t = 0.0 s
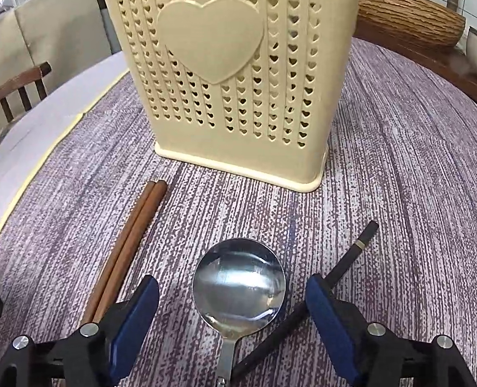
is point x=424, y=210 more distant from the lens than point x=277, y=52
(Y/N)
Y
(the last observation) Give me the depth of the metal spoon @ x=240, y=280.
From the lens, the metal spoon @ x=240, y=280 is about 11.6 cm away.
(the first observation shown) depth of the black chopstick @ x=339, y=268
The z-distance from the camera to the black chopstick @ x=339, y=268 is 13.0 cm.
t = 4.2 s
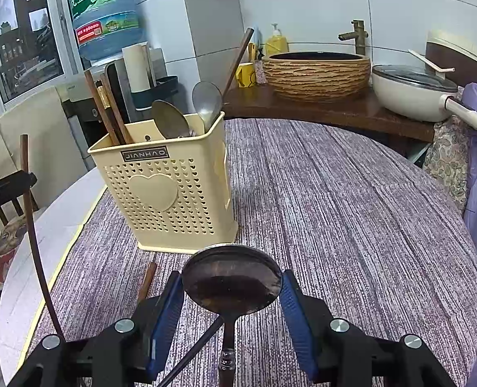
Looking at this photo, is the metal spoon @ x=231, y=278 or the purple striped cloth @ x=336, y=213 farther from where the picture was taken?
Seen from the camera, of the metal spoon @ x=231, y=278 and the purple striped cloth @ x=336, y=213 the further one is the purple striped cloth.
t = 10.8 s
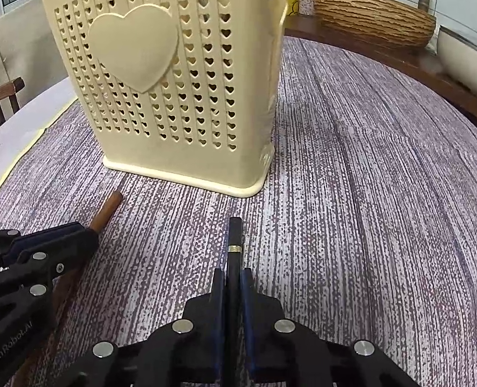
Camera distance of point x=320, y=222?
Seen from the camera, point x=320, y=222 lies at a depth of 15.4 cm.
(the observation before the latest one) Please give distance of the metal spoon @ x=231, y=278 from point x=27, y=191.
The distance of the metal spoon @ x=231, y=278 from point x=27, y=191 is about 17.3 cm.
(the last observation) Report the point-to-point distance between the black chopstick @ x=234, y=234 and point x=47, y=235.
The distance from the black chopstick @ x=234, y=234 to point x=47, y=235 is 10.6 cm.
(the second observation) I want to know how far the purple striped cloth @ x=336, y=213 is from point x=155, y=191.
Going straight from the purple striped cloth @ x=336, y=213 to point x=155, y=191 covers 23.7 cm.
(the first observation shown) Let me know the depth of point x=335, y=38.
Relative to the camera, point x=335, y=38 sits at a depth of 9.0 cm.
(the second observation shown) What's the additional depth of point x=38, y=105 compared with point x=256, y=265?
Behind point x=256, y=265, at a greater camera distance, sits point x=38, y=105, by 64.6 cm.
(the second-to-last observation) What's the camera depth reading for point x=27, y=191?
The distance from the camera to point x=27, y=191 is 15.3 cm.
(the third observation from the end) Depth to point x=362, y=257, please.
Looking through the camera, point x=362, y=257 is about 13.8 cm away.
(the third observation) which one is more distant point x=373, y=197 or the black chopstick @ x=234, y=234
Ranking point x=373, y=197 and the black chopstick @ x=234, y=234 by depth, the farther comes out as point x=373, y=197.
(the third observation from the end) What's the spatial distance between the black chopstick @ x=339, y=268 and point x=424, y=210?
The real-world distance between the black chopstick @ x=339, y=268 and point x=424, y=210 is approximately 9.2 cm.
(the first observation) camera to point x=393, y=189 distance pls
In camera coordinates, point x=393, y=189 has a depth of 16.9 cm.
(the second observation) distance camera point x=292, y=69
The range from the camera to point x=292, y=69 is 69.8 cm.
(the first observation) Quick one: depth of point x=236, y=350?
The depth of point x=236, y=350 is 10.9 cm.
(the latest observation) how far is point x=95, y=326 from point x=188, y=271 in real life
From point x=188, y=271 to point x=95, y=326 it is 6.1 cm.
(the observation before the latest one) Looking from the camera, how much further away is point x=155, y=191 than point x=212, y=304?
Seen from the camera, point x=155, y=191 lies further off than point x=212, y=304 by about 14.2 cm.
